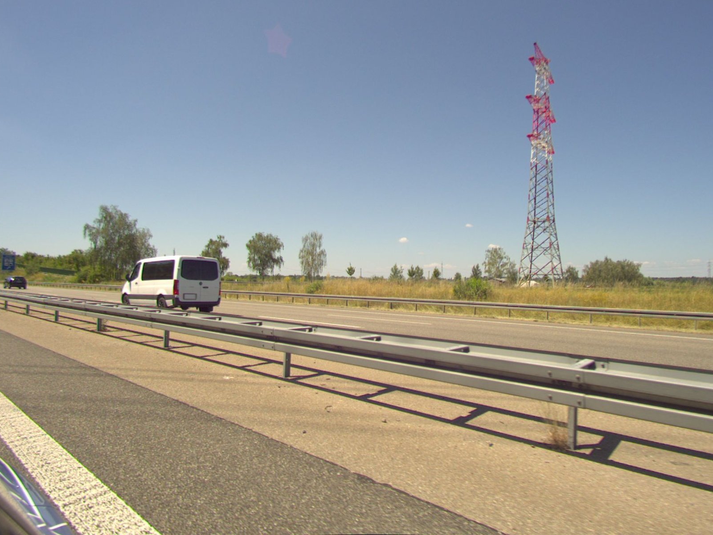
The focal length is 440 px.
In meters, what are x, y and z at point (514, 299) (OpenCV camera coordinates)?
(9.60, 1.92, 26.65)

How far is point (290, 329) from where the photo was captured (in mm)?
14020

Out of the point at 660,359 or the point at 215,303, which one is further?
the point at 215,303

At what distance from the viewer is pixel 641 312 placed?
1843 cm

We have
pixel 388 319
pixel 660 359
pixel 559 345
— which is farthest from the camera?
pixel 388 319

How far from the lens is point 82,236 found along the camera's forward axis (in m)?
80.2

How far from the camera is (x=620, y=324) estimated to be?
20.7 metres

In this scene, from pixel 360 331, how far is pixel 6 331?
31.2 feet

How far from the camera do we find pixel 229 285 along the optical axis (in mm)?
15611

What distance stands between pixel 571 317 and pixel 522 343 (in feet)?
42.2

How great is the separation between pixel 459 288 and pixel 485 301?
2.75 meters

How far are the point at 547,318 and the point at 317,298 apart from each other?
16670mm

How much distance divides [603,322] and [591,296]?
3.36 metres

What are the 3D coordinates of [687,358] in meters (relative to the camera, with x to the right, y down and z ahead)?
(7.02, 1.87, 9.15)

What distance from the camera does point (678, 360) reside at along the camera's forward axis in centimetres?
905

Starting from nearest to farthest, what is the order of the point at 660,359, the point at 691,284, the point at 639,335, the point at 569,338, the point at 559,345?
1. the point at 660,359
2. the point at 559,345
3. the point at 569,338
4. the point at 639,335
5. the point at 691,284

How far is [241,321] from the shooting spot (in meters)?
17.0

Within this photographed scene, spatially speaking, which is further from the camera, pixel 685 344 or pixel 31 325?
pixel 31 325

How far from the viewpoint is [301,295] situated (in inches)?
1511

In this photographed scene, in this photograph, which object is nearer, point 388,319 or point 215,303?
point 215,303

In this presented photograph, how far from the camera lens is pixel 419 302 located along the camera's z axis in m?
26.5

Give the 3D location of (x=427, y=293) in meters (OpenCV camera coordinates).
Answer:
(5.05, 1.79, 31.27)

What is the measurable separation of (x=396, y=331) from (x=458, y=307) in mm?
11594
